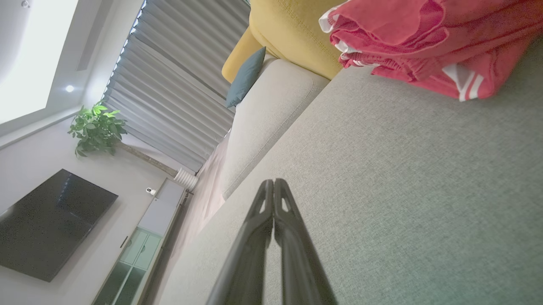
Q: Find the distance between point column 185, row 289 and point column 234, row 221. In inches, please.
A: 7.7 in
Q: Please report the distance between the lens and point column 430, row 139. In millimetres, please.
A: 177 mm
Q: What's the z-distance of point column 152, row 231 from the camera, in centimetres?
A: 245.4 cm
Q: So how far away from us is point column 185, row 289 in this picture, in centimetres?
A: 44.5 cm
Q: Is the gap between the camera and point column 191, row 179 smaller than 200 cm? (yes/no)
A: no
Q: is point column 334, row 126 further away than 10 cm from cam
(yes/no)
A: yes
